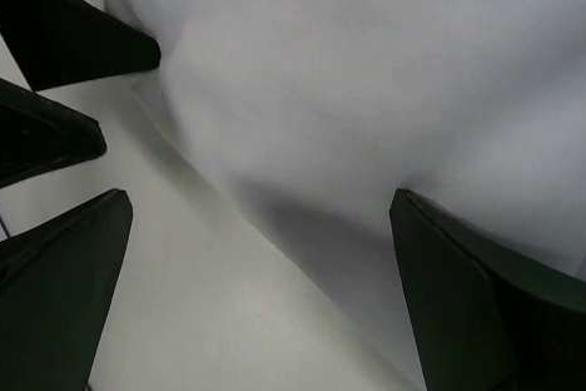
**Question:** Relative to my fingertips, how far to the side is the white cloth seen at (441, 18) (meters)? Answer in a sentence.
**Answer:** The side-to-side move that centers the gripper on the white cloth seen at (441, 18) is 0.049 m right.

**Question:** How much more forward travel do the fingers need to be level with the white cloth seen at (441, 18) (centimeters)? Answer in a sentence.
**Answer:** To be level with the white cloth seen at (441, 18), the gripper must still advance 3.0 cm.

